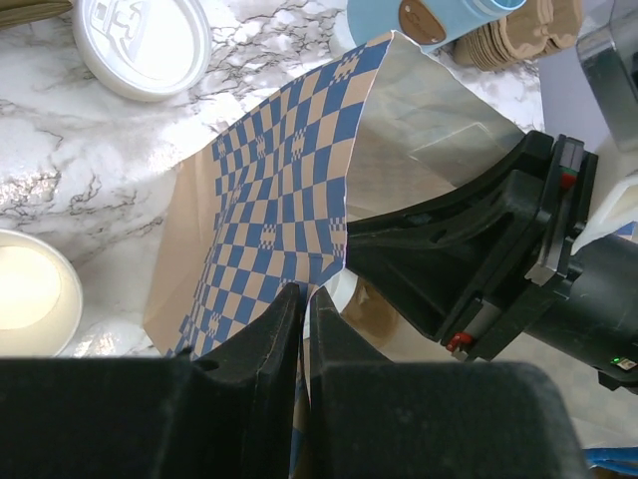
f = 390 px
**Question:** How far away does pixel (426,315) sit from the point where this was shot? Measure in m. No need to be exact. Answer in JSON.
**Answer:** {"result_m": 0.21}

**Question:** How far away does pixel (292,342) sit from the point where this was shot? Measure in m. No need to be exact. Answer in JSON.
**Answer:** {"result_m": 0.09}

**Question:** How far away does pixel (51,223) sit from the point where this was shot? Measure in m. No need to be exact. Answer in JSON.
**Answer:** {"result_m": 0.30}

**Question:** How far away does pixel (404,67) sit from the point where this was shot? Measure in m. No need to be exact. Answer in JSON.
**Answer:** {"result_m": 0.14}

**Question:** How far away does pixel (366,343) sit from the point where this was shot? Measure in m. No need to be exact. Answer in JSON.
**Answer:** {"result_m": 0.09}

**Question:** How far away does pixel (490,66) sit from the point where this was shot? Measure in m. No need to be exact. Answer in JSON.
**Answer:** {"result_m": 0.49}

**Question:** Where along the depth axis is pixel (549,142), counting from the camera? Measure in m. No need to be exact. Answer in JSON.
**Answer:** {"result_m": 0.16}

